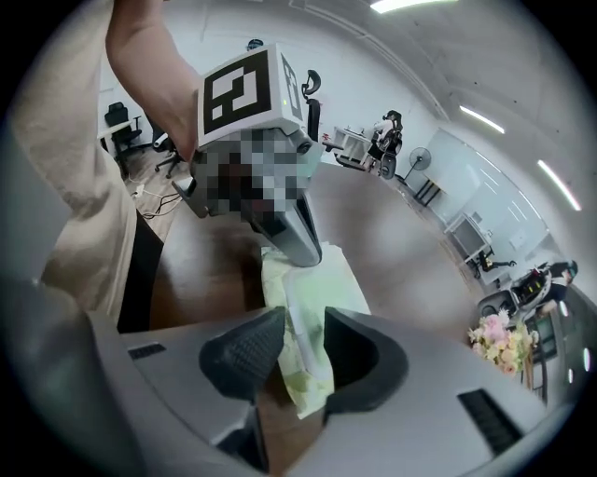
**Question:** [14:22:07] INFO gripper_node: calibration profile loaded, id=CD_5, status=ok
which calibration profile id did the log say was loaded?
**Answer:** Profile id CD_5

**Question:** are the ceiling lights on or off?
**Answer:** They're switched on.

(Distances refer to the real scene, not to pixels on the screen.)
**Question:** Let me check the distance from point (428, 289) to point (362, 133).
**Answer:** 4097 millimeters

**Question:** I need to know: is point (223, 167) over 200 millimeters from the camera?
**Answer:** no

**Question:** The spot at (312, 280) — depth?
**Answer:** 143 millimeters

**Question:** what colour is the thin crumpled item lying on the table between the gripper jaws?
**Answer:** It's a pale green.

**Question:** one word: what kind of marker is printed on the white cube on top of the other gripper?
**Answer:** ArUco

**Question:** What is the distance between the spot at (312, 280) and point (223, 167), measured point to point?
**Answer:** 135 millimeters

